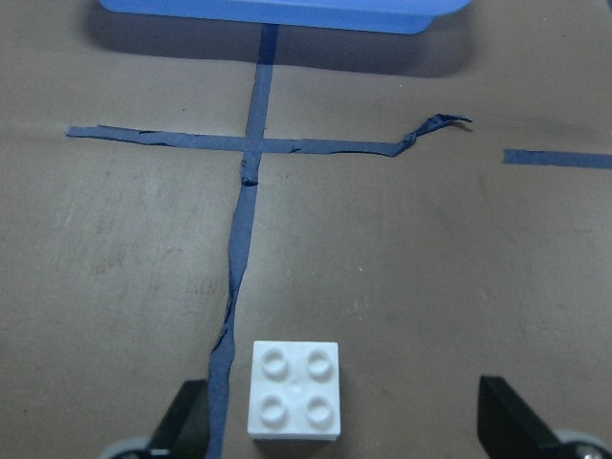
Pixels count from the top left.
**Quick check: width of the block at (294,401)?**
Approximately 3 cm

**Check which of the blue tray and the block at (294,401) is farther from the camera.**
The blue tray

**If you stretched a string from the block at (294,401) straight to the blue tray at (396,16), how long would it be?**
Approximately 22 cm

